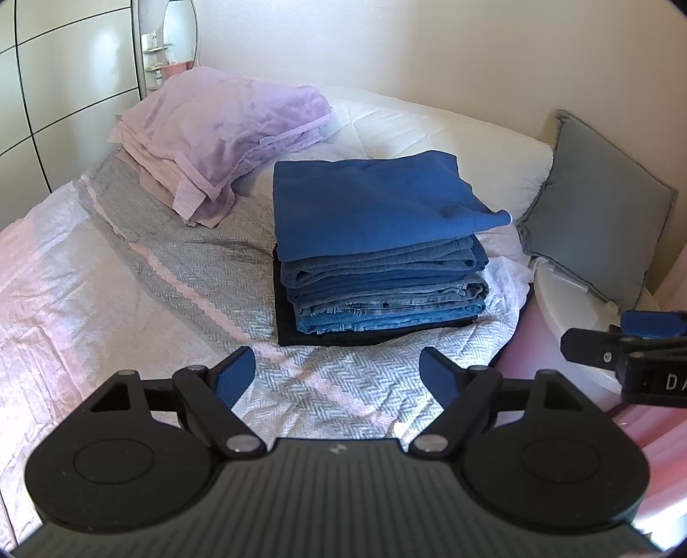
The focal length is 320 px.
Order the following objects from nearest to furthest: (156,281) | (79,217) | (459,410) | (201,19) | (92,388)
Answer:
(459,410)
(92,388)
(156,281)
(79,217)
(201,19)

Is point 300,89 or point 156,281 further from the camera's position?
point 300,89

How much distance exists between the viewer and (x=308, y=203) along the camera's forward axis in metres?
0.44

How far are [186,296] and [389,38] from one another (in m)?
0.94

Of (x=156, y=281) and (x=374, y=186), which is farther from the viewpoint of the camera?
(x=156, y=281)

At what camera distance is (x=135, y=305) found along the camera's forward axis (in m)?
0.54

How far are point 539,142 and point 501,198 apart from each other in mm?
207

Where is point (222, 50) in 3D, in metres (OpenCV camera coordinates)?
(-0.561, -1.077, 1.160)

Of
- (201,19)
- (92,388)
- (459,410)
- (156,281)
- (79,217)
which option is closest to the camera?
(459,410)

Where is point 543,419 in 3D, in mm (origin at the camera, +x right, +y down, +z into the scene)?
(50, 35, 61)

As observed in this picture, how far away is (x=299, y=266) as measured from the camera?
0.43m

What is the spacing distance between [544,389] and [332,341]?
0.45 meters

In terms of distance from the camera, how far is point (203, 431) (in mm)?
68

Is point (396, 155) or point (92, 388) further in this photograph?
point (396, 155)

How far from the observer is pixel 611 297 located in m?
0.60

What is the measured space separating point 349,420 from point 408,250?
25.0 cm

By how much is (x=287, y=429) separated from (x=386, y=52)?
3.431 ft

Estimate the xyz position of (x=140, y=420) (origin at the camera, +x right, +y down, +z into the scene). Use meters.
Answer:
(-0.049, 0.035, 0.061)

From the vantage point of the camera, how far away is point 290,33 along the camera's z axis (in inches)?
37.53

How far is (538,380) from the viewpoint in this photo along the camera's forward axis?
82 mm

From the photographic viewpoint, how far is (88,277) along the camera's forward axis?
586 millimetres

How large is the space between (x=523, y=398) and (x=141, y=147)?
1.07m

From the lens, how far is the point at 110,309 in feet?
1.74
